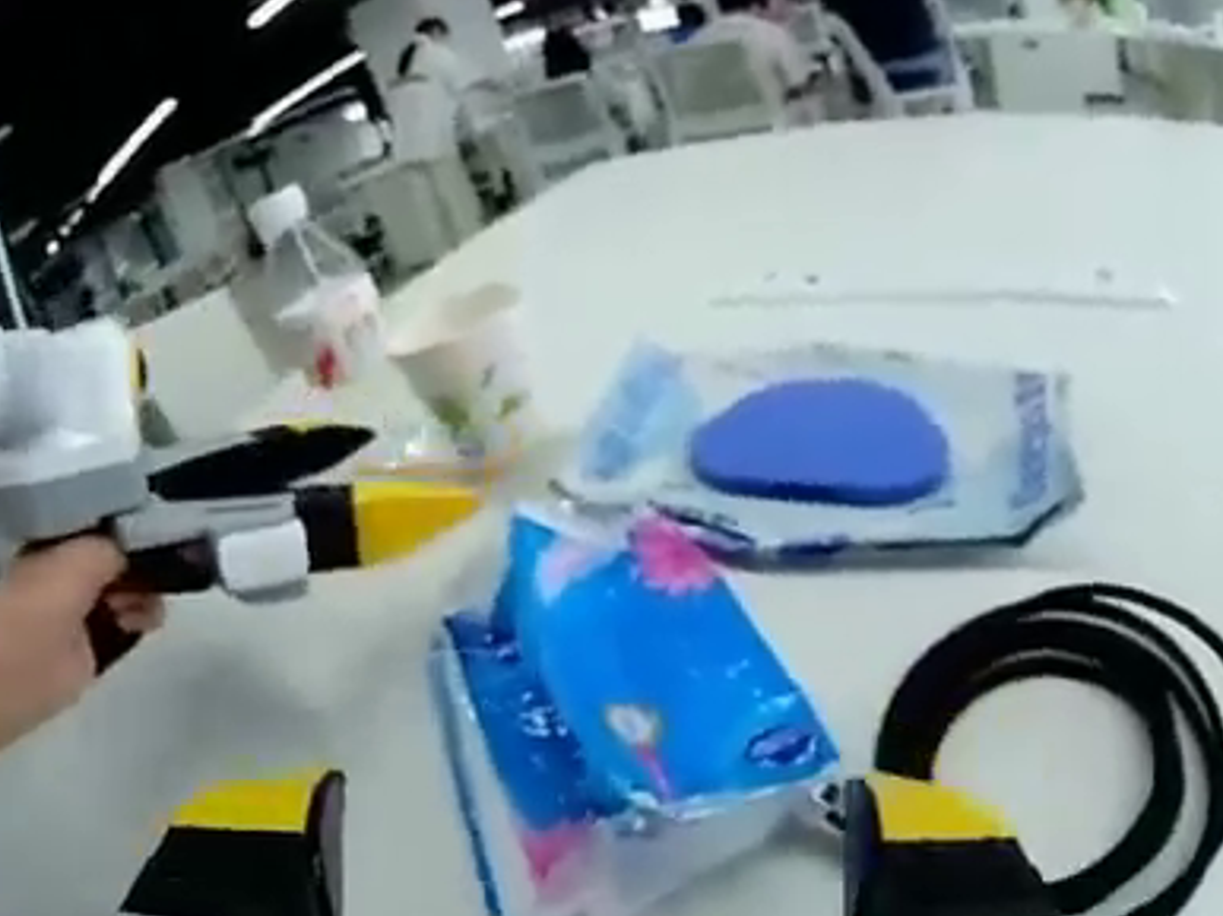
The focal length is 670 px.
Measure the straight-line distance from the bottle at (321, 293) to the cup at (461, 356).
Close to 0.099 m.
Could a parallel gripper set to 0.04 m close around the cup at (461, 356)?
No.
